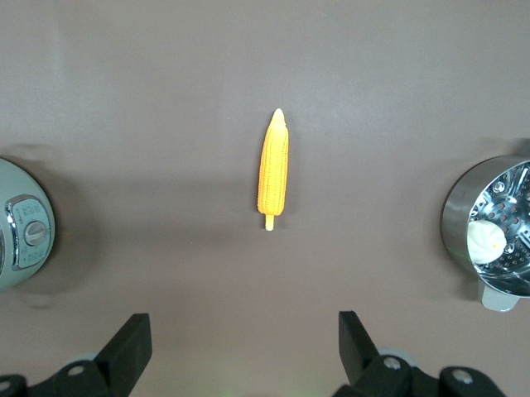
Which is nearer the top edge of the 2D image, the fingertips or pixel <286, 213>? Pixel <286, 213> is closer to the top edge than the fingertips.
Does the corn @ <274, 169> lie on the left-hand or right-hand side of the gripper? The answer is right.
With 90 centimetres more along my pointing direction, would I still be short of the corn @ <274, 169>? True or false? false
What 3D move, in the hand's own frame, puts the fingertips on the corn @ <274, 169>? Move 2.7 centimetres right, 6.6 centimetres up and 38.0 centimetres forward.
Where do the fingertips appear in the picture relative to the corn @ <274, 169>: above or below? In the picture, the fingertips are below the corn @ <274, 169>.
